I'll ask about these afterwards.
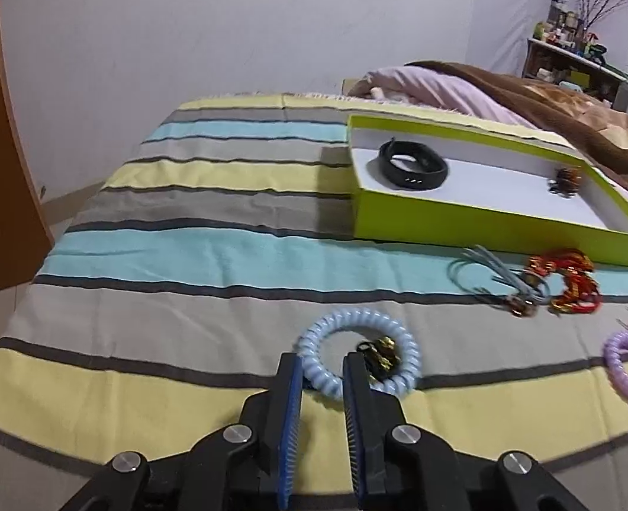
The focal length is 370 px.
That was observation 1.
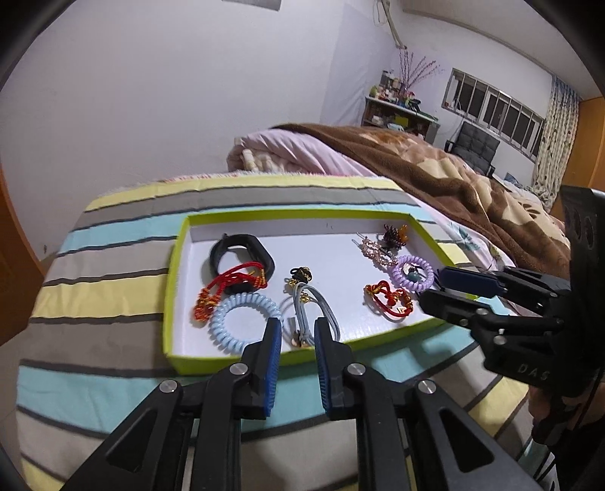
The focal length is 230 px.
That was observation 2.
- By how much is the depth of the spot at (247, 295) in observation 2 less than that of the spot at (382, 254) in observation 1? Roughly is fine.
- 33 mm.
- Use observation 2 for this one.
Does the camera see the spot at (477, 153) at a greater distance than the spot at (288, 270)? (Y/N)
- Y.
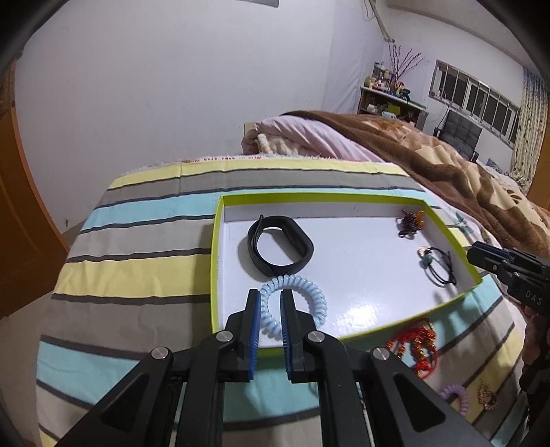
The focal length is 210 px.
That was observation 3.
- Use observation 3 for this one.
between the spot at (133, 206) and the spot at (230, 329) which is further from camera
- The spot at (133, 206).
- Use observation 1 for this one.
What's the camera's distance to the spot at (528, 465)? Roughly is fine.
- Approximately 59 mm.
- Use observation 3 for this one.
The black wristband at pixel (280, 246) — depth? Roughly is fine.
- Approximately 207 mm.
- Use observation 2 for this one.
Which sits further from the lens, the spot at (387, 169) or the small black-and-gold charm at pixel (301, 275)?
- The spot at (387, 169).
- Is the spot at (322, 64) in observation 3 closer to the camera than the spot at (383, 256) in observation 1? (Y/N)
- N.
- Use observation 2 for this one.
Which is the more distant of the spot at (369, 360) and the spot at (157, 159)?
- The spot at (157, 159).
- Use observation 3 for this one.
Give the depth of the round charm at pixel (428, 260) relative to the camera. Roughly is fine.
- Approximately 196 mm.
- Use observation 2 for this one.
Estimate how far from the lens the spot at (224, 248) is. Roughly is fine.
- Approximately 213 mm.
